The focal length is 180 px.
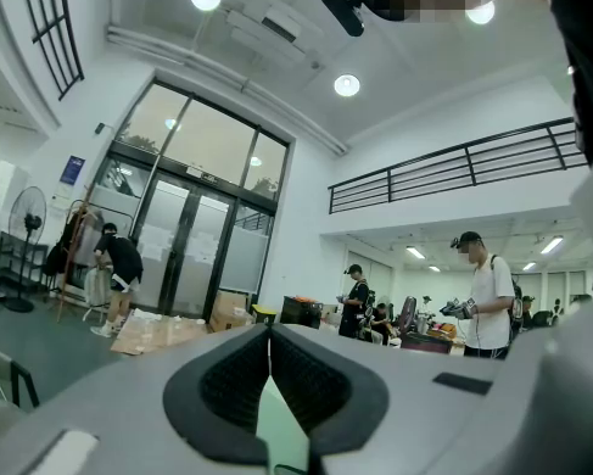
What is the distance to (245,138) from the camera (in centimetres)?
349.6

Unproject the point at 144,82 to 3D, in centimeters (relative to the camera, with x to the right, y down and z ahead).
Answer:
(-254.4, -280.2, 193.4)

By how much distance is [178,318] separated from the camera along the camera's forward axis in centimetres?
244.3

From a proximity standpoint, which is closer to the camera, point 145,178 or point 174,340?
point 174,340

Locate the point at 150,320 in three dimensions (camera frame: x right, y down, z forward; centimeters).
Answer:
(-201.7, 121.9, 196.2)

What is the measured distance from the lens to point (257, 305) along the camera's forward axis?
3.27m

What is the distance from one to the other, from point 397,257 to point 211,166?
19.978ft

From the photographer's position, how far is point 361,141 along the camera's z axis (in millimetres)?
4139

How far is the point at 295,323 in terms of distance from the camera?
9.373 ft

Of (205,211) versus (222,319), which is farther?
(205,211)

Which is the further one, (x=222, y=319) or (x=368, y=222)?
(x=368, y=222)

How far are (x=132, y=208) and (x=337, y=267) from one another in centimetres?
441.9

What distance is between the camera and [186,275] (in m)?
2.63

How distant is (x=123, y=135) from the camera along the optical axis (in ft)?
6.60

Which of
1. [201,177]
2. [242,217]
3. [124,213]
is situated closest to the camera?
[124,213]

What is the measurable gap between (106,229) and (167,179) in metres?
1.28

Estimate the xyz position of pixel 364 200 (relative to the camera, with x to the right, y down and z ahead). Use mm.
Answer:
(1376, -734, 3630)

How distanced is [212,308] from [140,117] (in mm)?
3716

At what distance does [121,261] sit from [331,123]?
5.30 meters

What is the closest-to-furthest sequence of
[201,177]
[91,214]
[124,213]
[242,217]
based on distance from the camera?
[91,214], [124,213], [201,177], [242,217]

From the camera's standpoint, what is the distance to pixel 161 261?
2.40 m

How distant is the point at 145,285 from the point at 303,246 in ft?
9.93

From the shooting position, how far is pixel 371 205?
3.35 meters
